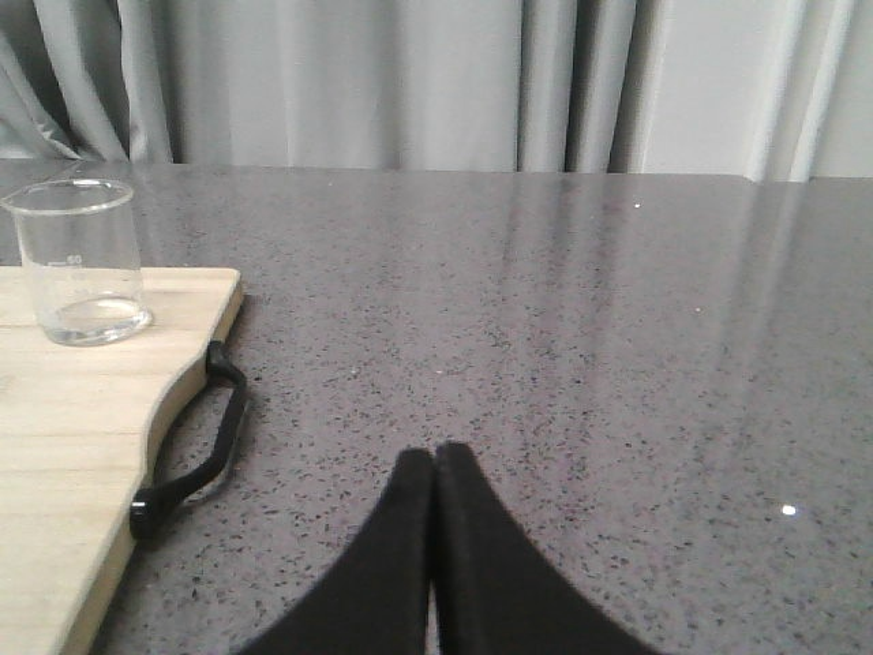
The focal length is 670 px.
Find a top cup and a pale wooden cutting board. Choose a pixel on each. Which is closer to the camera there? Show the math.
Top cup: at (74, 224), depth: about 27.0 cm
Pale wooden cutting board: at (86, 412), depth: about 24.3 cm
Depths: 24.3 < 27.0
Answer: pale wooden cutting board
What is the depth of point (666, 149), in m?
0.69
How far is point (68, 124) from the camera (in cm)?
65.1
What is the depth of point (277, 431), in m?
0.27
